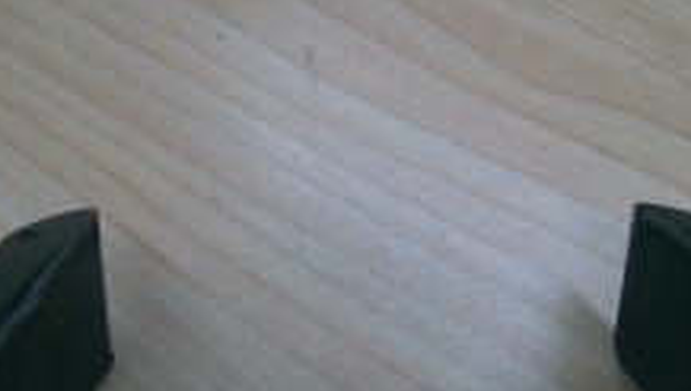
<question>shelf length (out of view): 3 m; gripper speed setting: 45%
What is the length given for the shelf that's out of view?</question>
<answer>3 m</answer>
<question>Is the wooden table located at (428,55) nearer to the camera than the spot at (453,265), or the other way round?</question>
<answer>the spot at (453,265)</answer>
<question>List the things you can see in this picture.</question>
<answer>Two dark gripper fingers, a wood-grain surface</answer>
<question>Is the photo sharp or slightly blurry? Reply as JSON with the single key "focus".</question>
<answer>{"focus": "slightly blurry"}</answer>
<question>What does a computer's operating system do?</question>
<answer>Manages its hardware and software</answer>
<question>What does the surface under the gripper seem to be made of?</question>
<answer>It seems to be made of light wood, or something with a wood-grain finish.</answer>
